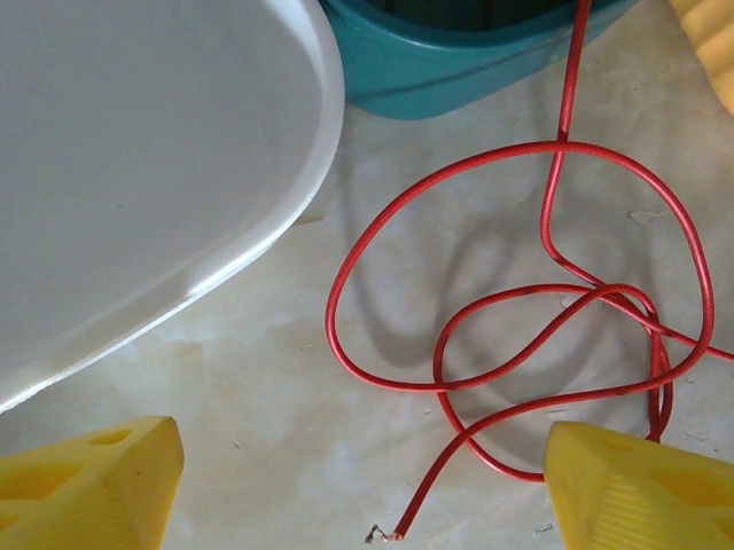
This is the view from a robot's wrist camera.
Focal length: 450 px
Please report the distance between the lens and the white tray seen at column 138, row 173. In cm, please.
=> 16.3
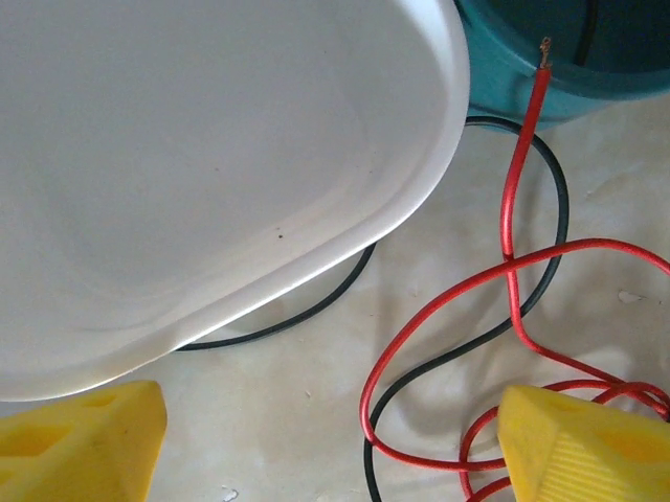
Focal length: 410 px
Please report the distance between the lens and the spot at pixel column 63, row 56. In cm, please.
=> 16.1
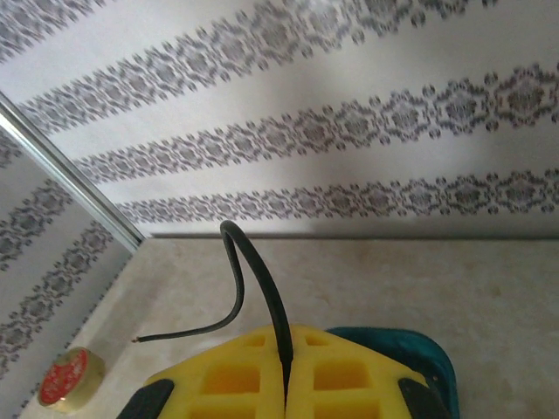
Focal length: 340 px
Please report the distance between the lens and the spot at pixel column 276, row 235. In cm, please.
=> 67.6
